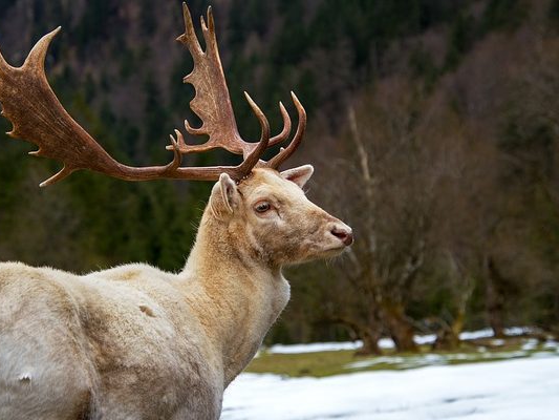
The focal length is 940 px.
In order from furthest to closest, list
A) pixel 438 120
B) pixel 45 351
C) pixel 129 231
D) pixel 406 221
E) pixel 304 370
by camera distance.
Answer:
pixel 129 231
pixel 438 120
pixel 406 221
pixel 304 370
pixel 45 351

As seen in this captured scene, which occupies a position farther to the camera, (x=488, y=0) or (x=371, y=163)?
(x=488, y=0)

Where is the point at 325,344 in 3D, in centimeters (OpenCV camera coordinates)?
(169, 494, 3451)

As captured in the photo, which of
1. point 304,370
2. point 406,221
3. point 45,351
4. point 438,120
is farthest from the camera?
point 438,120

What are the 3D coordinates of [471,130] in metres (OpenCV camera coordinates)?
(8.46, -3.49, 41.52)

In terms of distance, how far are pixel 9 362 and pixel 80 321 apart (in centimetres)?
54

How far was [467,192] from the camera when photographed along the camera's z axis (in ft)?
108

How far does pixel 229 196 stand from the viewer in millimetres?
6834

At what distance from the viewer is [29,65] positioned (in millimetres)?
6470

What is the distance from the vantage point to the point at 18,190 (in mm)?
48512

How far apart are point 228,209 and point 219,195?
12 cm

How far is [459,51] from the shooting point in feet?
229

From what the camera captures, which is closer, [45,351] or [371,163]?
[45,351]

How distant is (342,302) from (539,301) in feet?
26.1

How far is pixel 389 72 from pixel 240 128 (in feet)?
42.9

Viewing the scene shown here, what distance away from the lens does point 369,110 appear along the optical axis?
32520 millimetres

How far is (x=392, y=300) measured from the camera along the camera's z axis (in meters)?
25.3

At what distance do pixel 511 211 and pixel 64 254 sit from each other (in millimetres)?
17208

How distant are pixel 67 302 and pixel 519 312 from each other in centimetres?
3030

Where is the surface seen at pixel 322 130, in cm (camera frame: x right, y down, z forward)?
(204, -377, 4476)

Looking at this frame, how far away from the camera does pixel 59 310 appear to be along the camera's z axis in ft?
16.1

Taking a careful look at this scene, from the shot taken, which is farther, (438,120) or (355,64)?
(355,64)

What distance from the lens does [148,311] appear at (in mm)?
5663
